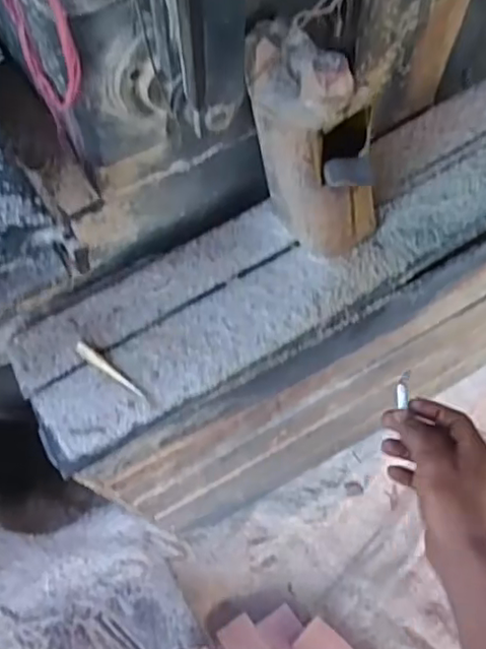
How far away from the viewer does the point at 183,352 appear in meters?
0.934

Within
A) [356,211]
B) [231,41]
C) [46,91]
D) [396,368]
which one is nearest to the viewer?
[231,41]

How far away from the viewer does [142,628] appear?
4.132ft

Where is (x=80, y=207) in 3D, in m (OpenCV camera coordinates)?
(-0.247, -0.176, 0.975)

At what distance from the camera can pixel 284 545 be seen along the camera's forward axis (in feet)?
4.860

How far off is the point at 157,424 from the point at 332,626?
2.737 feet

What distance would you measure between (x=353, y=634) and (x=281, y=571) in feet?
0.712

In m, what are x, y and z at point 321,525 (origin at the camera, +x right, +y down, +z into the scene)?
(0.192, 0.493, 1.503)

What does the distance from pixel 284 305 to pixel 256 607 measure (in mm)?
842

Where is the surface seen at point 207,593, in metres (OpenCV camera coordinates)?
(-0.081, 0.614, 1.382)

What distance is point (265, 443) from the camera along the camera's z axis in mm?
1178

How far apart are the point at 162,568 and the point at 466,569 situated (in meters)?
1.004

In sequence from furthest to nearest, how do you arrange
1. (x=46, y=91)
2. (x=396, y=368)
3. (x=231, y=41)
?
(x=396, y=368), (x=46, y=91), (x=231, y=41)

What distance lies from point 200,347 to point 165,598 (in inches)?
25.91

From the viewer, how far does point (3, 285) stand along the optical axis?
0.745 m

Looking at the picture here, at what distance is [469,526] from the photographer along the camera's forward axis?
1.486 feet

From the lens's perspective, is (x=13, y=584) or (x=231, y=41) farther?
(x=13, y=584)

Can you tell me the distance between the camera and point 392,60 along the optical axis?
988 mm

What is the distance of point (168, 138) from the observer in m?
0.952

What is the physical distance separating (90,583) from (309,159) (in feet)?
3.219

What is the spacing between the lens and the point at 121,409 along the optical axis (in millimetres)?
895

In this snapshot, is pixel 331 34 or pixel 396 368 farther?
pixel 396 368

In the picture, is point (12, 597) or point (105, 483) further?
point (12, 597)
